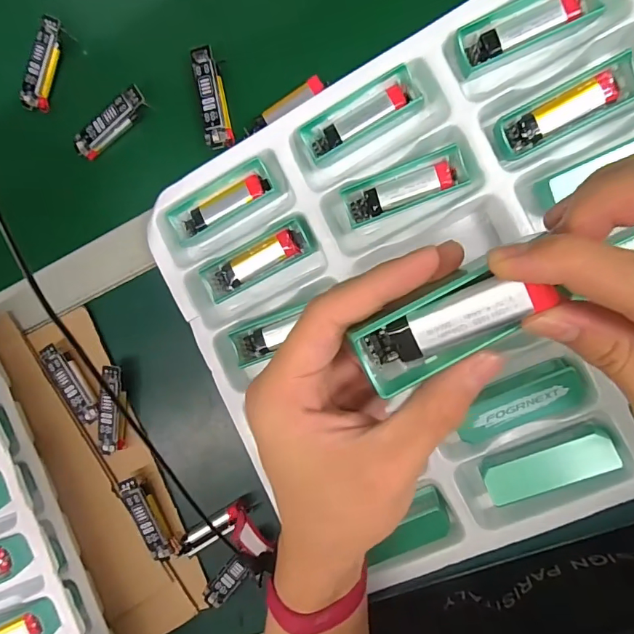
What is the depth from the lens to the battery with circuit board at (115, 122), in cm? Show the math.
Opposite edges: (79, 154), (142, 94)
True span across the line of sight ≈ 6.8 cm
Span in pixels = √((142 − 79)² + (154 − 94)²) = 87 px
Focal length ≈ 440 px
Depth = focal length × true span / span in pixels = 440 × 6.8 / 87 = 34.4 cm
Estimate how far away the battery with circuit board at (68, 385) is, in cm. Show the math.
Opposite edges: (44, 347), (95, 421)
True span across the line of sight ≈ 7.2 cm
Span in pixels = √((95 − 44)² + (421 − 347)²) = 90 px
Depth = focal length × true span / span in pixels = 440 × 7.2 / 90 = 35.2 cm
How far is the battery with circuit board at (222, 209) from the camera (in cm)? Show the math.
Opposite edges: (184, 226), (266, 179)
True span across the line of sight ≈ 6.7 cm
Span in pixels = √((266 − 184)² + (226 − 179)²) = 95 px
Depth = focal length × true span / span in pixels = 440 × 6.7 / 95 = 31.0 cm
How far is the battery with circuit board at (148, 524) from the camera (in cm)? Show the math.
Opposite edges: (126, 479), (170, 558)
True span across the line of sight ≈ 7.0 cm
Span in pixels = √((170 − 126)² + (558 − 479)²) = 90 px
Depth = focal length × true span / span in pixels = 440 × 7.0 / 90 = 34.2 cm
